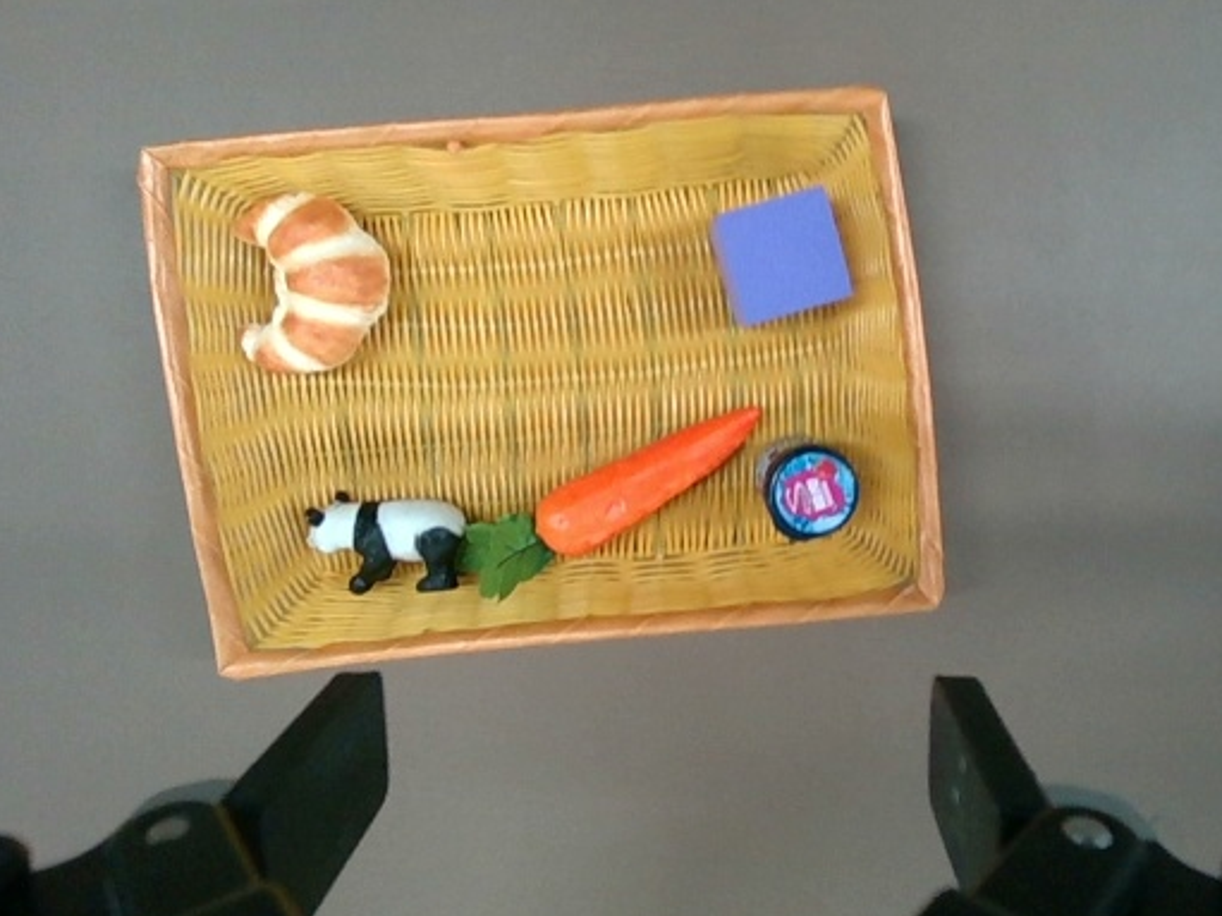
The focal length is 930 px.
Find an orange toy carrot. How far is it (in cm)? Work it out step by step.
Location: (608, 501)
Edge pixels: (539, 536), (752, 429)
Apparent size = √((752 - 539)² + (536 - 429)²) = 238 px
Real size ≈ 13.6 cm
Depth = focal length · real size / apparent size = 930 · 13.6 / 238 = 53.1 cm
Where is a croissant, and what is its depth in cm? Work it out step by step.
Location: (328, 261)
Edge pixels: (308, 195), (319, 372)
Apparent size = √((319 - 308)² + (372 - 195)²) = 177 px
Real size ≈ 9.7 cm
Depth = focal length · real size / apparent size = 930 · 9.7 / 177 = 51.0 cm
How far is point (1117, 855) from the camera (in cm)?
10.0
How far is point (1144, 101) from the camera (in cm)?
56.4
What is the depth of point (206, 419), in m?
0.499
